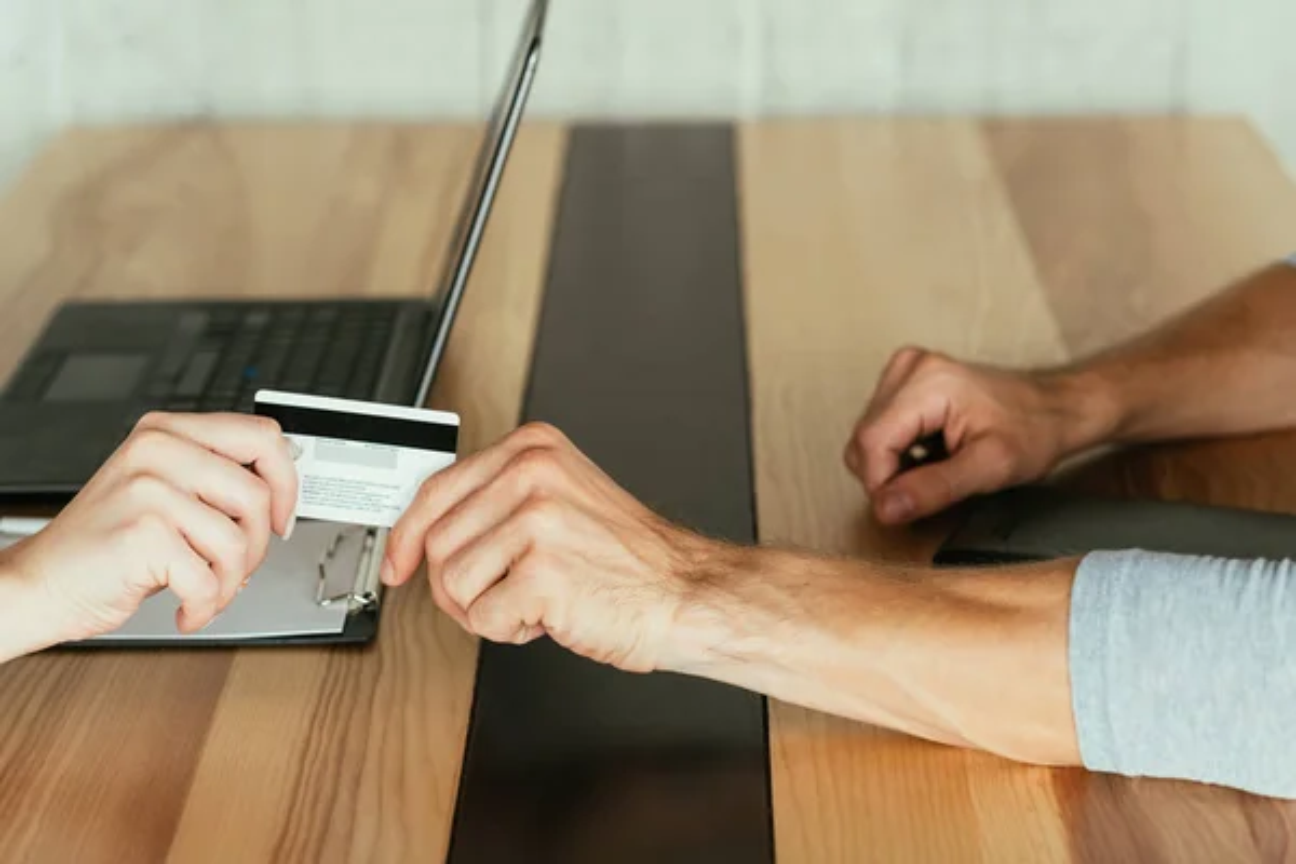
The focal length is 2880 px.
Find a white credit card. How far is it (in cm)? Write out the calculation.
Location: (359, 454)
Opposite edges: (258, 413), (448, 467)
Apparent size = √((448 - 258)² + (467 - 413)²) = 198 px
Actual size ≈ 8.3 cm
Distance = focal length · actual size / apparent size = 2880 · 8.3 / 198 = 120.7 cm
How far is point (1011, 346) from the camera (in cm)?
161.5
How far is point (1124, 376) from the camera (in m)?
1.489
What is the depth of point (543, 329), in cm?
164.5
